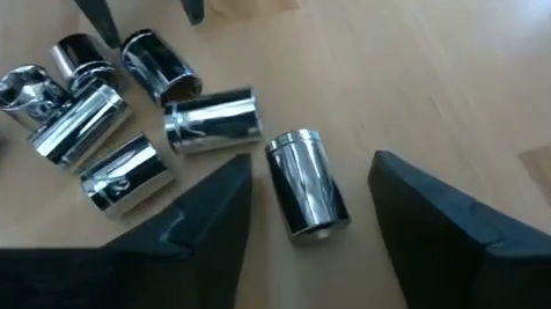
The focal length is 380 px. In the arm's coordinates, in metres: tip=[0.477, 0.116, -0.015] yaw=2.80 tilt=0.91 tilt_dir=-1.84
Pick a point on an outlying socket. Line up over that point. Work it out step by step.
Outlying socket: pixel (307, 184)
Spot straight below the gripper: (326, 168)
Error right in the image ~ -0.006 m
Error up in the image ~ -0.008 m
Image right, in the arm's axes = (cos(yaw), sin(yaw)) = (cos(2.80), sin(2.80)) = (-0.942, 0.335)
Image up, in the arm's axes = (-sin(yaw), cos(yaw)) = (-0.335, -0.942)
Move = error right * image right + error up * image up = -0.006 * (-0.942, 0.335) + (-0.008) * (-0.335, -0.942) = (0.008, 0.006) m
Target = tip + move = (0.477, 0.116) + (0.008, 0.006) = (0.485, 0.122) m
Distance to move = sqrt(0.008**2 + 0.006**2) = 0.010 m
Already lined up (within 0.02 m)? 0.010 < 0.02, so yes
